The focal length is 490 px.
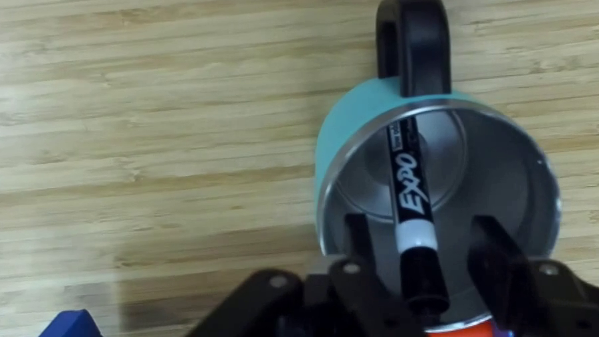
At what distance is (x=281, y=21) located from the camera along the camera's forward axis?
267mm

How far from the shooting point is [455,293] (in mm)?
196

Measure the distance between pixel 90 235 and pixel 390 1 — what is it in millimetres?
224

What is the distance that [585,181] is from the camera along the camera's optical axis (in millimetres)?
283

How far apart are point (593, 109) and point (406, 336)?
0.798ft

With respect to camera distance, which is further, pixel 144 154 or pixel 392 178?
pixel 144 154

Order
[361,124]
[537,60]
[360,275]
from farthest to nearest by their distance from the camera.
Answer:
[537,60], [361,124], [360,275]

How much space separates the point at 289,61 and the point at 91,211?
14.9cm

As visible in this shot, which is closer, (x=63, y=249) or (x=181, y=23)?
(x=181, y=23)

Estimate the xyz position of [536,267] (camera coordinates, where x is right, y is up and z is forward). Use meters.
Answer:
(0.062, -0.026, 0.123)

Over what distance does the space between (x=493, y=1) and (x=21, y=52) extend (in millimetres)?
254

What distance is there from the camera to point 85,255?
312 millimetres

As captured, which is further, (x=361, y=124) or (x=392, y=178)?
(x=392, y=178)

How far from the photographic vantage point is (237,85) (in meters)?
0.28

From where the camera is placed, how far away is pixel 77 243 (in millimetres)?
310

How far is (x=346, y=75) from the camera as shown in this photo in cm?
27.2

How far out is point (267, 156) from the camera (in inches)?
11.30

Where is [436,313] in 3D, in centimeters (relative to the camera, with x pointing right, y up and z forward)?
(5.1, -5.5, 17.9)

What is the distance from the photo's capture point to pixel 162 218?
0.990ft

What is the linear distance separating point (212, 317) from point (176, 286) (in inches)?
8.73

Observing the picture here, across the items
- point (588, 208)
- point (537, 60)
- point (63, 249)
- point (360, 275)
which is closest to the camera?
point (360, 275)

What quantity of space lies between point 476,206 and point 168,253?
0.19 metres

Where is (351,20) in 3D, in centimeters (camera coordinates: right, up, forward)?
(2.8, 7.9, 26.5)
